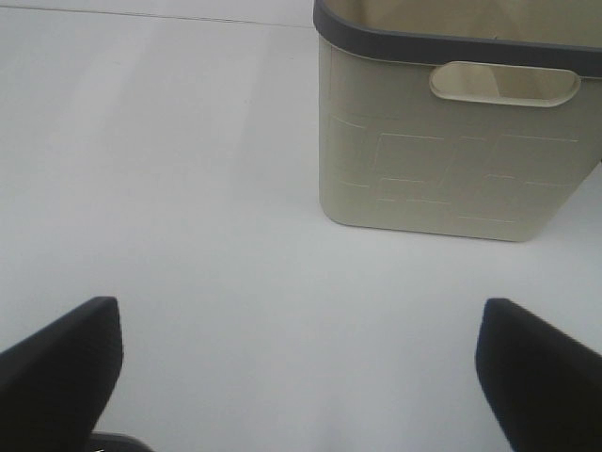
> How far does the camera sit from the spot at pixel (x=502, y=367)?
Close to 10.9 centimeters.
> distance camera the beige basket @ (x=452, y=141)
34.4 centimeters, roughly.
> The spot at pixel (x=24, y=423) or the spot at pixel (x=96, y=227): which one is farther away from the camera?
The spot at pixel (x=96, y=227) lies farther out.
